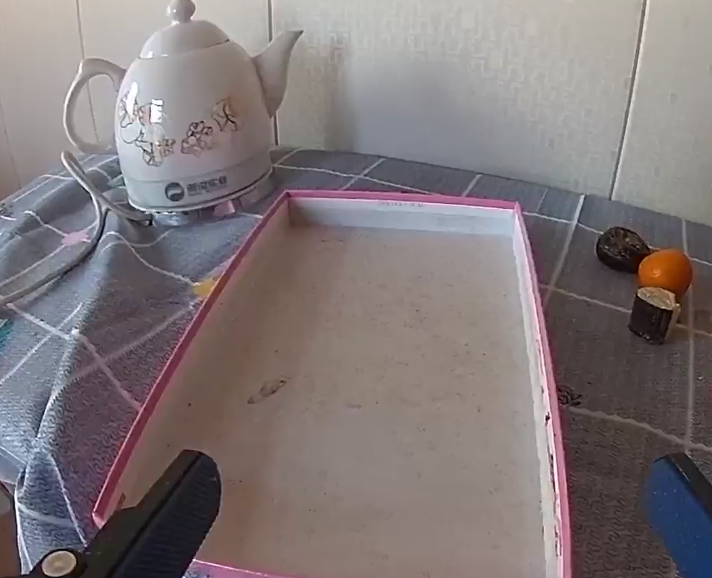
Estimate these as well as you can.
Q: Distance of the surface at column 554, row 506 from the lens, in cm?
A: approximately 18.6 cm
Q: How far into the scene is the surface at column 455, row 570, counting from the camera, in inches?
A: approximately 7.0 in
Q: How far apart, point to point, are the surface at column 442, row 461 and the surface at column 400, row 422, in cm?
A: approximately 3.1 cm
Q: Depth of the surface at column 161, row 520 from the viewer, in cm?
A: approximately 8.3 cm
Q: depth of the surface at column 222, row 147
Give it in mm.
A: approximately 414 mm
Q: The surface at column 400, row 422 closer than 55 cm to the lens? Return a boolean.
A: true
